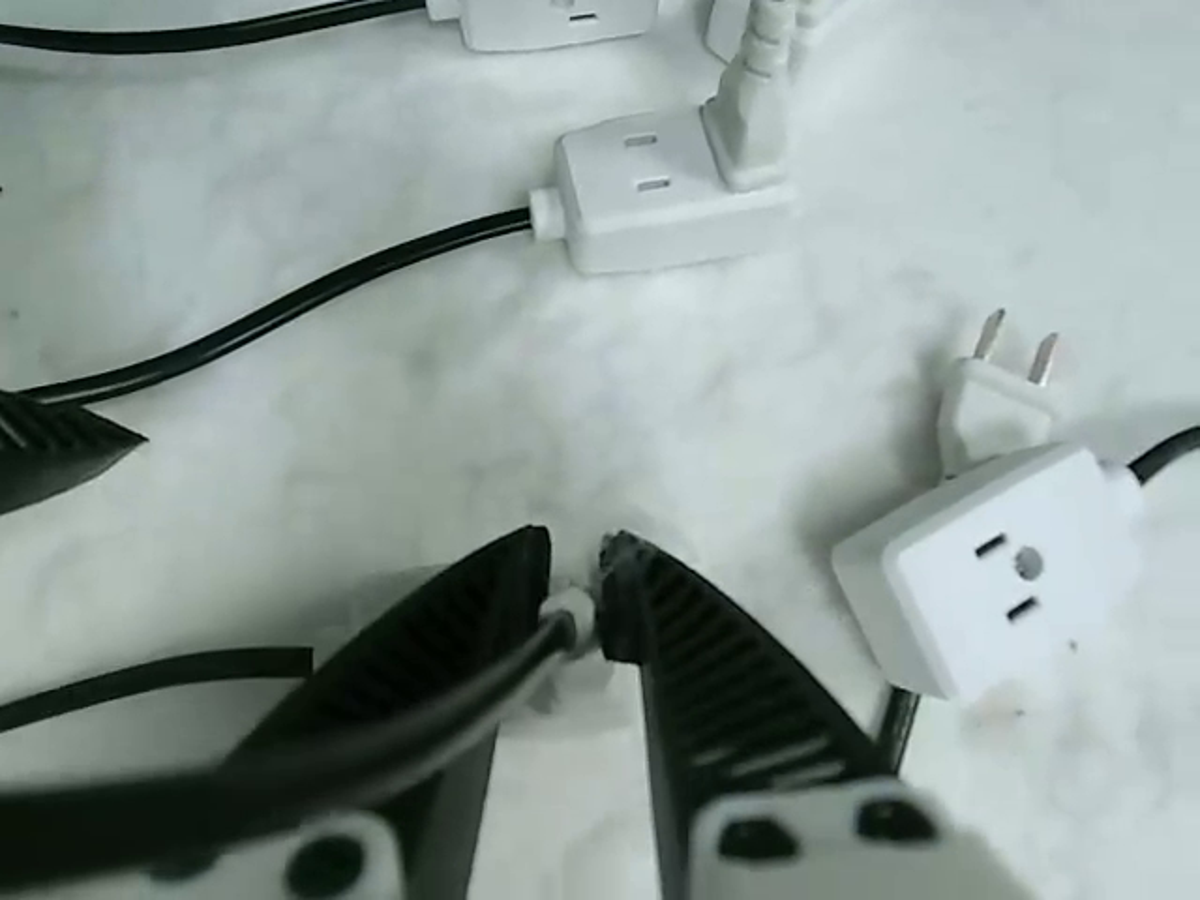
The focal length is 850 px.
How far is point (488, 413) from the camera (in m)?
0.180
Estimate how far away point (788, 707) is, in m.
0.099
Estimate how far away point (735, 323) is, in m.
0.190
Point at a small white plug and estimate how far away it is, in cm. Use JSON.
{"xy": [567, 621], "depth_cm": 12.1}
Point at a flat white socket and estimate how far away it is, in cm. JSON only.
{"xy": [657, 188], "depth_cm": 17.7}
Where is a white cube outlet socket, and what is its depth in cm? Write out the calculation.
Location: (992, 565)
Endpoints: (866, 638), (1141, 501)
Span in the image = √((1141 − 866)² + (638 − 501)²) = 307 px
Real span ≈ 5.8 cm
Distance from the camera = focal length × real span / span in the image = 850 × 5.8 / 307 = 16.1 cm
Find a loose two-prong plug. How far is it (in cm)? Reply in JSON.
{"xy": [994, 392], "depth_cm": 17.6}
